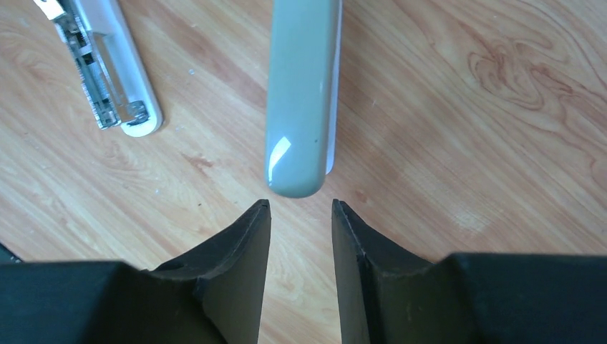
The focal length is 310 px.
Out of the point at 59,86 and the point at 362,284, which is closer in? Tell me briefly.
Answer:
The point at 362,284 is closer to the camera.
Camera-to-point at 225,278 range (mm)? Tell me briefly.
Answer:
It's roughly 66 millimetres from the lens.
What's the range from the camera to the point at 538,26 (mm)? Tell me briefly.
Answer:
149 millimetres, roughly.
